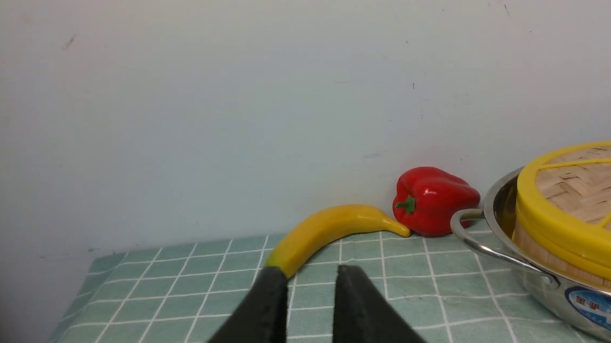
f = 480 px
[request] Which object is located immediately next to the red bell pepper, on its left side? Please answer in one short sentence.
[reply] A yellow banana is next to the red bell pepper, on its left side.
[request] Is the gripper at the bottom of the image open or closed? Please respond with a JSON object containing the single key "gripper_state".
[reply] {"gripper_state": "open"}
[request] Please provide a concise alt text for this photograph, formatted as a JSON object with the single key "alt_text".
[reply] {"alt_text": "Toy-like food and metal cookware on a grey-green surface with a pale grid, against a plain white wall."}
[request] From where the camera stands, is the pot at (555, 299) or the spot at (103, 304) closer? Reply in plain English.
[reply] That would be the pot at (555, 299).
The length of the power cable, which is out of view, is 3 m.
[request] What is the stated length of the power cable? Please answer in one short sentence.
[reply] The stated length of the power cable is 3 m.
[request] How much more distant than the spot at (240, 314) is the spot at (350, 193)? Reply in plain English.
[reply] Just about 50.4 cm.
